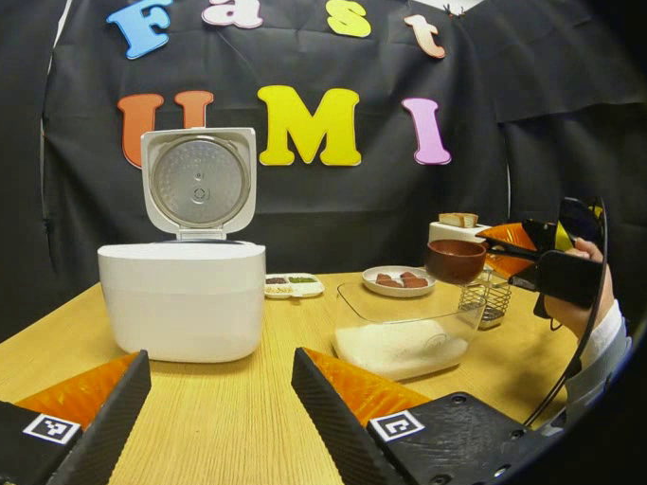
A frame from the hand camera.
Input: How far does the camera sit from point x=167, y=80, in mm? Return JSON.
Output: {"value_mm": 715}
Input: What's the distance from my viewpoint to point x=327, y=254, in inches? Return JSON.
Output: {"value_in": 38.3}
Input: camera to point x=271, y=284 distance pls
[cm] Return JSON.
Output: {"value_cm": 70.6}
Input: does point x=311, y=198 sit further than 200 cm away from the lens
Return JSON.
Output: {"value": false}
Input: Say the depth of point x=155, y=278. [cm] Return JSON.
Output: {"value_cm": 29.8}
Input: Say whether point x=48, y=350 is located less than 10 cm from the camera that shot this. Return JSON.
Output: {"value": false}
